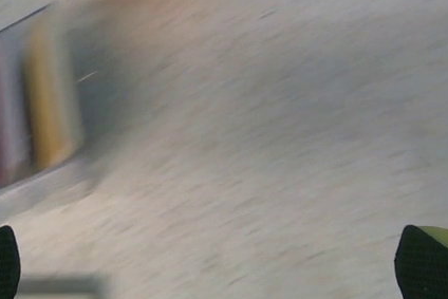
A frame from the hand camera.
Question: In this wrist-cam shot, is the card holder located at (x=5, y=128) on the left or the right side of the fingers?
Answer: Left.

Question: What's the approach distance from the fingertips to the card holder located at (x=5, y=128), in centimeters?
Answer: 12.3 cm.

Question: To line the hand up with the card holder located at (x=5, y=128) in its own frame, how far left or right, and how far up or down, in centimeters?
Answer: Left: 10.8 cm and down: 4.3 cm.

